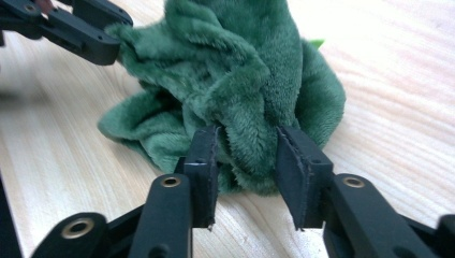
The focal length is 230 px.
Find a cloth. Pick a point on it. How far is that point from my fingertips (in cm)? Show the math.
Where the fingertips would meet: pixel (245, 142), depth ≈ 11.2 cm
Cloth: pixel (221, 61), depth ≈ 12.4 cm
Ahead = object depth - fingertip depth = 12.4 - 11.2 = 1.2 cm
Right of the fingertips ≈ -1.2 cm
Down from the fingertips ≈ -4.2 cm
Total distance = sqrt(ahead^2 + right^2 + down^2) = sqrt(1.2^2 + (-1.2)^2 + (-4.2)^2) = 4.5 cm
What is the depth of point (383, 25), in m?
0.208
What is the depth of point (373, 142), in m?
0.150
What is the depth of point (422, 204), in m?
0.126
